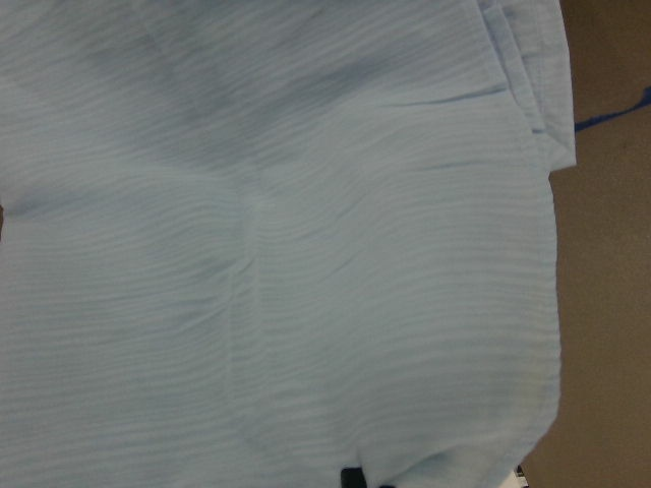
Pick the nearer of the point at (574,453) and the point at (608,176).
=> That's the point at (608,176).
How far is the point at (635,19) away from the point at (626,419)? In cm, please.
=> About 28.1 cm, straight-line.
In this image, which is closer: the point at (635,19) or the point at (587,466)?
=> That's the point at (635,19).
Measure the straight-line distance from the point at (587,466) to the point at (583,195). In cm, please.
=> It comes to 23.2 cm.
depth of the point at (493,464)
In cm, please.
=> Around 20.8 cm.
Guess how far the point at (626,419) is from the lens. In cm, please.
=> Close to 35.6 cm.
